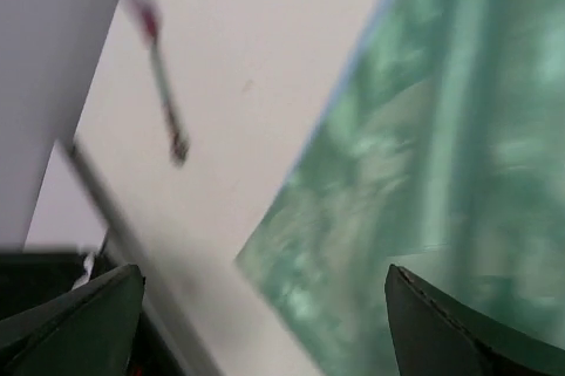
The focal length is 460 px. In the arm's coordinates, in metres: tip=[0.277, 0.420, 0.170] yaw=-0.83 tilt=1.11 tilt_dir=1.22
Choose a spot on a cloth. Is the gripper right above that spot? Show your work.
Cloth: at (494, 149)
Spot straight below the gripper: (450, 264)
Error right in the picture ≈ 0.024 m
Error up in the picture ≈ 0.062 m
Picture right, in the arm's axes = (cos(yaw), sin(yaw)) = (cos(-0.83), sin(-0.83)) = (0.675, -0.738)
Picture up, in the arm's axes = (-sin(yaw), cos(yaw)) = (0.738, 0.675)
Move = error right × picture right + error up × picture up = 0.024 × (0.675, -0.738) + 0.062 × (0.738, 0.675) = (0.062, 0.024) m
Goal = tip + move = (0.277, 0.420) + (0.062, 0.024) = (0.339, 0.444) m
Length of the move = √(0.062² + 0.024²) = 0.066 m
Lined up (within 0.02 m)? 0.066 ≥ 0.02, so no
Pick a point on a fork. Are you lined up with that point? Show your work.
Fork: at (160, 79)
Spot straight below the gripper: (450, 264)
Error right in the picture ≈ -0.295 m
Error up in the picture ≈ 0.174 m
Picture right, in the arm's axes = (cos(yaw), sin(yaw)) = (cos(-0.83), sin(-0.83)) = (0.675, -0.738)
Picture up, in the arm's axes = (-sin(yaw), cos(yaw)) = (0.738, 0.675)
Move = error right × picture right + error up × picture up = -0.295 × (0.675, -0.738) + 0.174 × (0.738, 0.675) = (-0.071, 0.335) m
Goal = tip + move = (0.277, 0.420) + (-0.071, 0.335) = (0.206, 0.755) m
Length of the move = √((-0.071)² + 0.335²) = 0.342 m
Lined up (within 0.02 m)? 0.342 ≥ 0.02, so no
